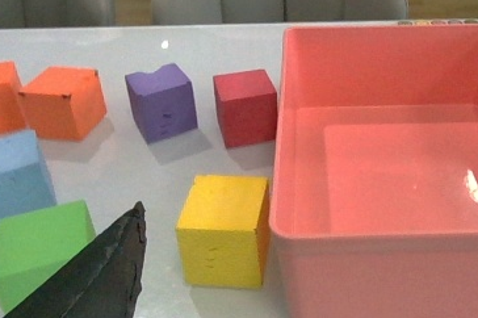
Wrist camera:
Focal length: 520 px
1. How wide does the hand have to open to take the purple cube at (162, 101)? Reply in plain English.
About 7.0 cm.
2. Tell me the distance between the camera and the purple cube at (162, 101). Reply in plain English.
Its depth is about 56.6 cm.
